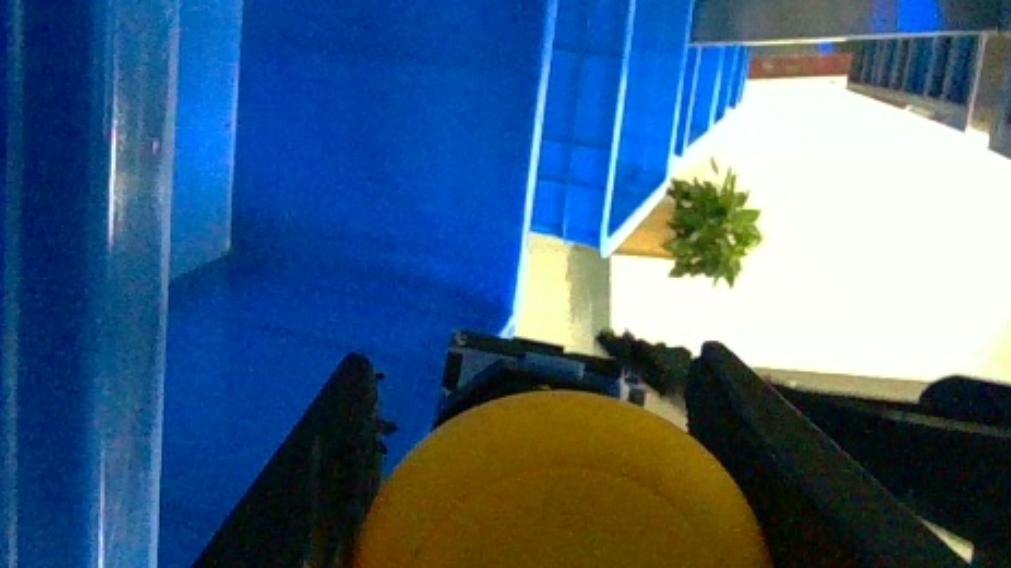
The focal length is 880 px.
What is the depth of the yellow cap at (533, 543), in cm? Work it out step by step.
Actual span ≈ 3.6 cm
Edges: (359, 543), (763, 543)
Span in the image = 763 - 359 = 404 px
Distance = focal length * actual span / span in the image = 880 * 3.6 / 404 = 7.8 cm
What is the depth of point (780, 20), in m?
0.998
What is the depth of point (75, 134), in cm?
10.9
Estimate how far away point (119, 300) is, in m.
0.116
